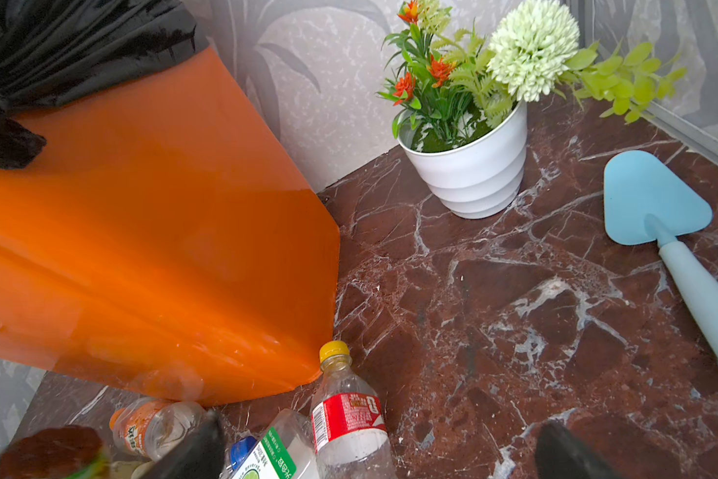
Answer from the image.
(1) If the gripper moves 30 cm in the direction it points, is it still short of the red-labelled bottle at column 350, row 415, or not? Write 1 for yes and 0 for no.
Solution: 0
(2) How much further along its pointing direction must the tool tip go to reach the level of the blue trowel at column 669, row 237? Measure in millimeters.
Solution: 182 mm
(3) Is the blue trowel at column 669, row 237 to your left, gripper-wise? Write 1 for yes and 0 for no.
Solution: 0
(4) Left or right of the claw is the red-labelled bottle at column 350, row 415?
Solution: Left
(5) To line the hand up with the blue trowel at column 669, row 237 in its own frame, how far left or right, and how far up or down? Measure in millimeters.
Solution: 246 mm right, 27 mm down
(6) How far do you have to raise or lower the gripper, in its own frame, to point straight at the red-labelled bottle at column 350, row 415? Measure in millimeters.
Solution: 147 mm down
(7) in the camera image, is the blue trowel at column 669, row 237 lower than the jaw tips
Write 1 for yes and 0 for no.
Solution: 0
